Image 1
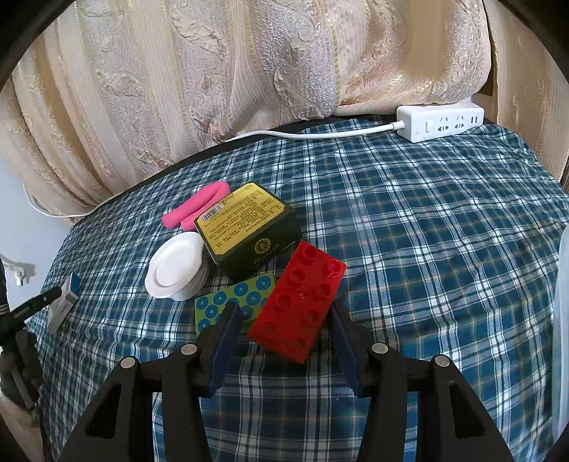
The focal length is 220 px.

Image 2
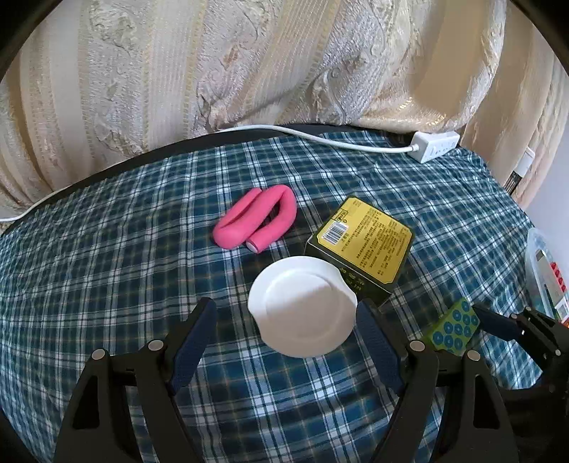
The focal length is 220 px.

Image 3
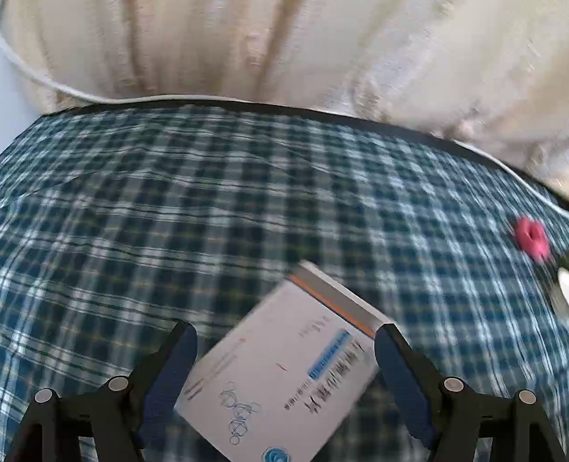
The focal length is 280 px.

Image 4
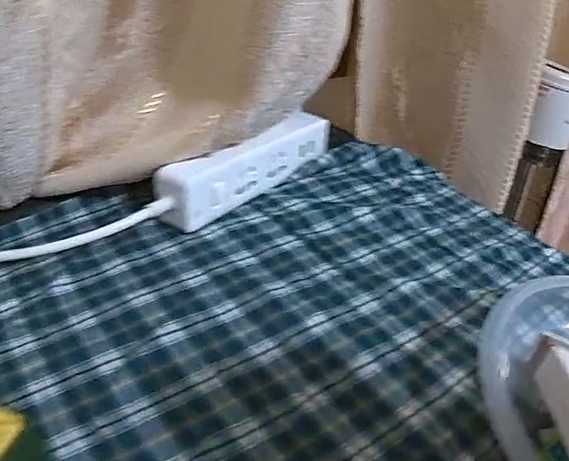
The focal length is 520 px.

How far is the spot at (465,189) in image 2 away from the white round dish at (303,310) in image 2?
My estimate is 324mm.

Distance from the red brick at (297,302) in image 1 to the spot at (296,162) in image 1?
About 190mm.

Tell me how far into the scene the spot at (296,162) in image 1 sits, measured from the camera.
Maybe 247mm.

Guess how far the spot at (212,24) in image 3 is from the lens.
Depth: 246mm.

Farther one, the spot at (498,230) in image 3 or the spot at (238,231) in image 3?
The spot at (498,230) in image 3, it's more distant.

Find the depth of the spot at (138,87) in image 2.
Looks like 185mm.

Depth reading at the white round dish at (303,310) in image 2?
Close to 124mm.

